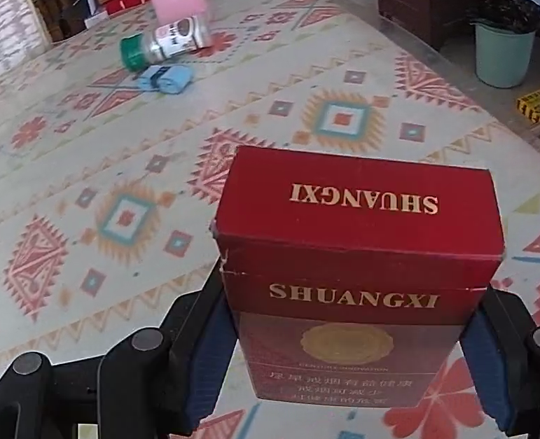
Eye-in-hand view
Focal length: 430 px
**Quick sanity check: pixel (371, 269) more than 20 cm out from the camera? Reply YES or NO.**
NO

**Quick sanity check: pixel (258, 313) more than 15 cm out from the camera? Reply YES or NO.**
NO

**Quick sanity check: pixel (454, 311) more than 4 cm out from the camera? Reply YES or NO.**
YES

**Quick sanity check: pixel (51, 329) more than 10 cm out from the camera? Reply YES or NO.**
YES

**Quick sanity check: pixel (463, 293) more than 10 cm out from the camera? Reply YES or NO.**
NO

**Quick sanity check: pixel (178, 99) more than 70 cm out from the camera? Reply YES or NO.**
NO

